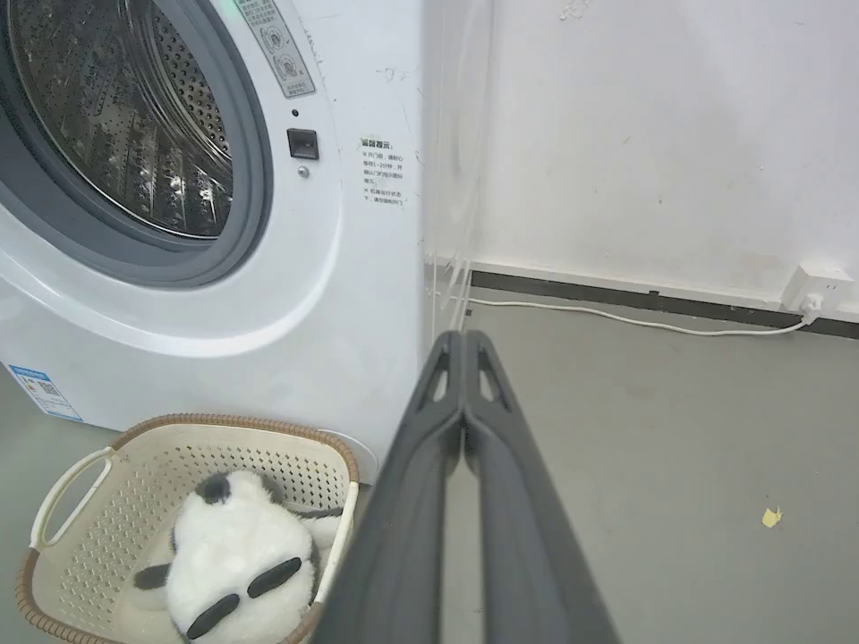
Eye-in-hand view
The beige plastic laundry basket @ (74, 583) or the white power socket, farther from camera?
the white power socket

